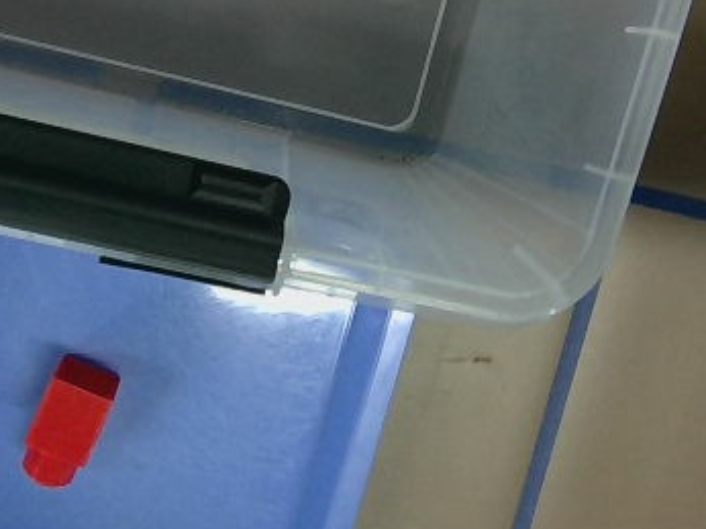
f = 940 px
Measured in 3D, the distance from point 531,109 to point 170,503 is 28 centimetres.
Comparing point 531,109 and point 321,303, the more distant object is point 321,303.
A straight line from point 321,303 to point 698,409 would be 21 centimetres long.
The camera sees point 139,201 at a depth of 28 centimetres.
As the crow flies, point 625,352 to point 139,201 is 31 centimetres.
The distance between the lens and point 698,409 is 52 centimetres.
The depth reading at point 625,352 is 50 centimetres.
